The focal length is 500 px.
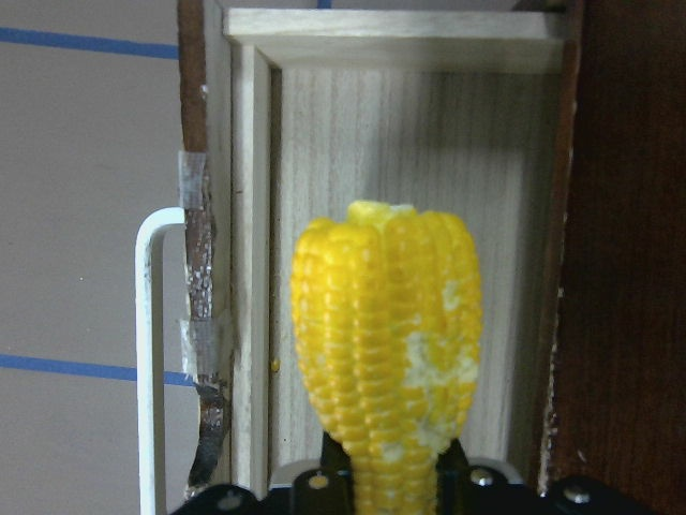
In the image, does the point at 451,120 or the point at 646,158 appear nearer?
the point at 646,158

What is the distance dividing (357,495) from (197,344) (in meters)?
0.096

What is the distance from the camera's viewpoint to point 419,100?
0.241 meters

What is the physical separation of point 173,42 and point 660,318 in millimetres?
349

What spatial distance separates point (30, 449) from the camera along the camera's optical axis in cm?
39.1

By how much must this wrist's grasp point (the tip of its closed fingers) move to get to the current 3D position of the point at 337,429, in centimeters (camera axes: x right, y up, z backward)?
(-1.5, 1.3, 3.1)

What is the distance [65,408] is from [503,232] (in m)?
0.353

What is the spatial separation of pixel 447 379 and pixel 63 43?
14.85 inches

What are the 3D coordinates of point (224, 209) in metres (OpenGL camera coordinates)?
(-0.048, 0.020, -0.199)

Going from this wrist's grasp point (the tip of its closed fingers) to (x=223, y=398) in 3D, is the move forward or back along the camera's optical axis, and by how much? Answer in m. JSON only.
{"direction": "forward", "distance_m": 0.047}

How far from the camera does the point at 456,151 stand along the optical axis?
0.244 metres

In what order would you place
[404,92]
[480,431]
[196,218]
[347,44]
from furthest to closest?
[480,431], [404,92], [347,44], [196,218]

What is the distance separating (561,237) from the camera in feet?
0.524

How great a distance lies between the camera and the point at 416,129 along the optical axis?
0.243 meters

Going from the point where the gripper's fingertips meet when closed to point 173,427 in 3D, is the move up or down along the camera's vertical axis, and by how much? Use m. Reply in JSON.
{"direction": "down", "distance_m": 0.074}

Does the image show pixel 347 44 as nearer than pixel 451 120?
Yes

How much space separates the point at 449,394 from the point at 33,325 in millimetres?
367

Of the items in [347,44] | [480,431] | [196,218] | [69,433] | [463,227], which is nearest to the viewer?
[463,227]

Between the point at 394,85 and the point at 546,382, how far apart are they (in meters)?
0.152

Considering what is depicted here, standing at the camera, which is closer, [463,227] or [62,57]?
[463,227]

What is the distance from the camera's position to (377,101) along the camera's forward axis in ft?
0.794

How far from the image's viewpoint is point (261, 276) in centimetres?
22.6

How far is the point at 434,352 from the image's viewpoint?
4.86 inches

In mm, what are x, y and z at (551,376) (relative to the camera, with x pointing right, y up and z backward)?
(67, -38, -163)

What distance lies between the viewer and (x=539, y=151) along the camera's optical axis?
243mm

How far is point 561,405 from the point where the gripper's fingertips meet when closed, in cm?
6.0

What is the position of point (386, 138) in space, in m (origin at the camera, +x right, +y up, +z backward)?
(0.020, 0.059, -0.244)
